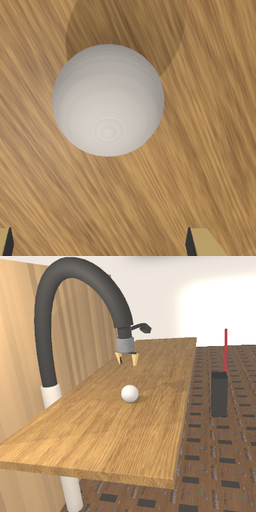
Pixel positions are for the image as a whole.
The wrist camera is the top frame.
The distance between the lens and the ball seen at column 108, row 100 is 21.3 centimeters.
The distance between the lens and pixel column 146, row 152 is 31.2 centimeters.
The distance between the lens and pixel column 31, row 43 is 25.8 centimeters.
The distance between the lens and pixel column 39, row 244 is 36.4 centimeters.
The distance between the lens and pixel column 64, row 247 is 36.7 centimeters.
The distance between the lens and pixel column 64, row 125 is 22.8 centimeters.
